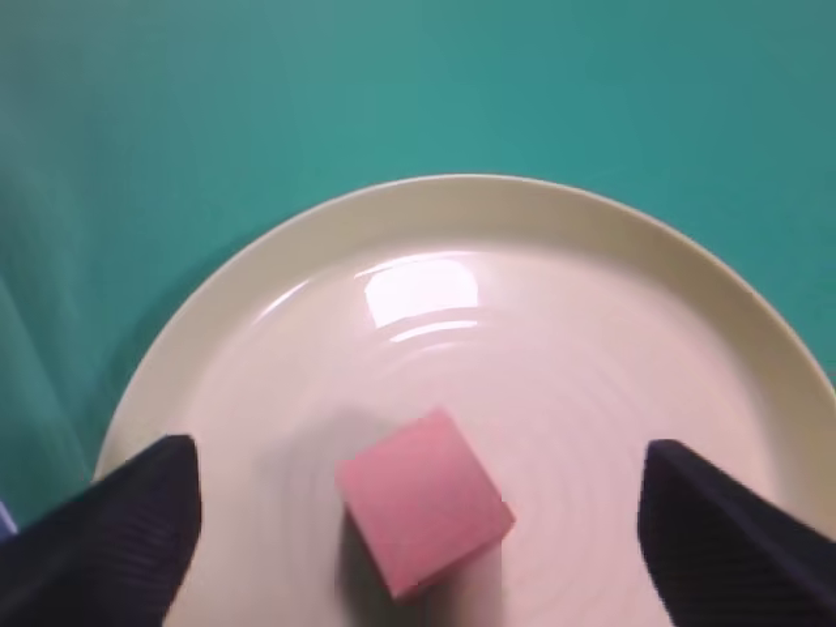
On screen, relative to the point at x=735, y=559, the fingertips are higher.
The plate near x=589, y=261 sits 0.106 m from the gripper's fingertips.
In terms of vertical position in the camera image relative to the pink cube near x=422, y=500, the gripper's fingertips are further up.
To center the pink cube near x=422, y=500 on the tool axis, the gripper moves 0.002 m right and 0.026 m down.
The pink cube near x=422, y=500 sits 0.027 m from the gripper's fingertips.
